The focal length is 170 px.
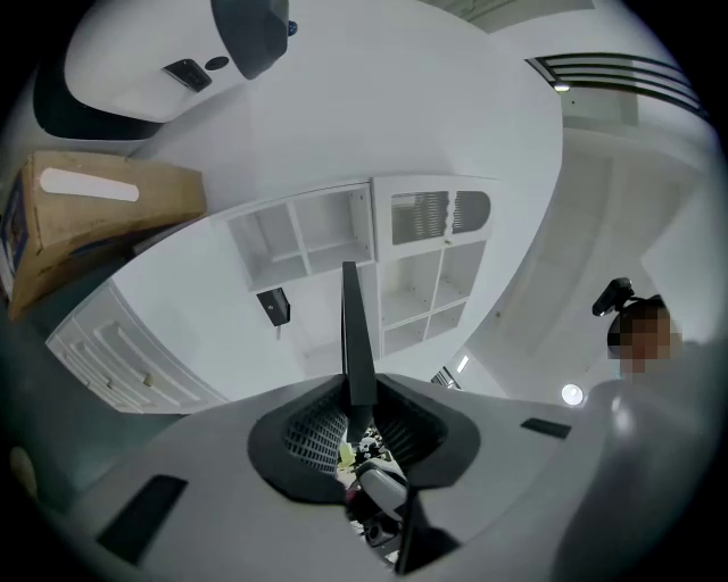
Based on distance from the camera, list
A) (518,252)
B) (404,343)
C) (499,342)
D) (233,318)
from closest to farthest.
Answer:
1. (233,318)
2. (404,343)
3. (518,252)
4. (499,342)

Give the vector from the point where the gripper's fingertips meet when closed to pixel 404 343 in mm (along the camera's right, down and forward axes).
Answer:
(251, 297, 950)

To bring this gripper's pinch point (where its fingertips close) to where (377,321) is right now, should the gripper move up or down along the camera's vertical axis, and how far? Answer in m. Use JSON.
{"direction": "down", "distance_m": 0.103}

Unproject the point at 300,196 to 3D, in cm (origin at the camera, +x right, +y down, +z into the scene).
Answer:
(-17.8, -26.4, 43.3)

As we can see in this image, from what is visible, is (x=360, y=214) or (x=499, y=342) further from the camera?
(x=499, y=342)

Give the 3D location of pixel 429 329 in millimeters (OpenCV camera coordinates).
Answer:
(450, 274, 1124)

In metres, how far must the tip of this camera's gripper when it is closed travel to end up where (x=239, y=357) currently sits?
0.465

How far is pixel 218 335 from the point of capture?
1.092 ft

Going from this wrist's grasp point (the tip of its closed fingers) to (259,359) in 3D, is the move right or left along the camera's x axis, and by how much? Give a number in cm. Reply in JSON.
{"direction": "left", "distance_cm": 35.8}

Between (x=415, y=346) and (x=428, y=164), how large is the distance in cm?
105.4

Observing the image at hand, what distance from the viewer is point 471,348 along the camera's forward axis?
4899 millimetres

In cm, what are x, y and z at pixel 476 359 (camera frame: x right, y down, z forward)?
(359.0, 226.2, 471.4)

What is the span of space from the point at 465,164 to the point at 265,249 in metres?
1.125

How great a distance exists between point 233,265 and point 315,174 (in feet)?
1.527

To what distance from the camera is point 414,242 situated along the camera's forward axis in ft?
2.032

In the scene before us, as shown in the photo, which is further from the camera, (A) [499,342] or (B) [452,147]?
(A) [499,342]

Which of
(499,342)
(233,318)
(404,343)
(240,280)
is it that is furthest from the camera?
(499,342)

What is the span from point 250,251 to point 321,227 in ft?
1.031

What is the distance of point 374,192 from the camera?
47.5 centimetres

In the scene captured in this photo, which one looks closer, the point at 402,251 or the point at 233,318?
the point at 233,318

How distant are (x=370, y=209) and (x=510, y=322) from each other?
5213 millimetres

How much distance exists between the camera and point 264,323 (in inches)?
24.81

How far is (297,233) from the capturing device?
49.8 cm

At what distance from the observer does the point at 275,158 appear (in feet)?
1.714

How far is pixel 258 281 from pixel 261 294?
67 mm

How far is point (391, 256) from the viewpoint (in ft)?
2.032

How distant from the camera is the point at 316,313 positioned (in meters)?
0.957
